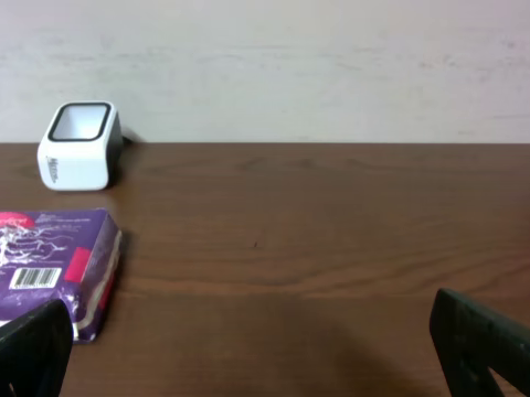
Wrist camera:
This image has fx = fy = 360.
distance from fingertips to the purple Carefree pack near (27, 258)? A rough figure will do.
24 cm
